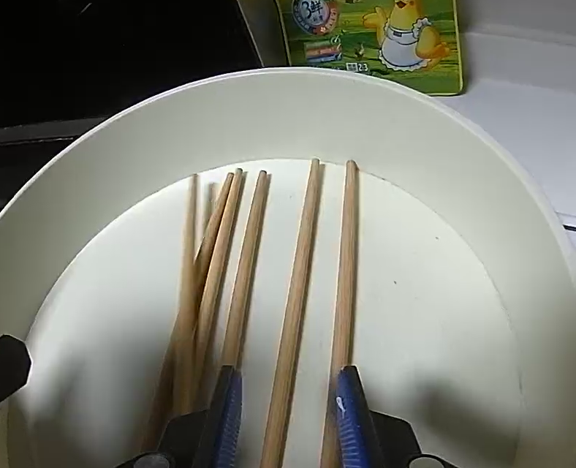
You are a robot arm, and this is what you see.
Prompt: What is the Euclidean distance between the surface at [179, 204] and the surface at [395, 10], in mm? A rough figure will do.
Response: Between the surface at [179, 204] and the surface at [395, 10], the distance is 187mm.

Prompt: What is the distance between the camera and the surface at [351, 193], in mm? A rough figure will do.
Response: Seen from the camera, the surface at [351, 193] lies at a depth of 226mm.

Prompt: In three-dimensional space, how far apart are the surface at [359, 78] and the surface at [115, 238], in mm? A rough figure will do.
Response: The straight-line distance between the surface at [359, 78] and the surface at [115, 238] is 167mm.

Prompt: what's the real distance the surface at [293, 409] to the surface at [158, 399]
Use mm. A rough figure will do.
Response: Straight-line distance, the surface at [293, 409] to the surface at [158, 399]: 64mm.

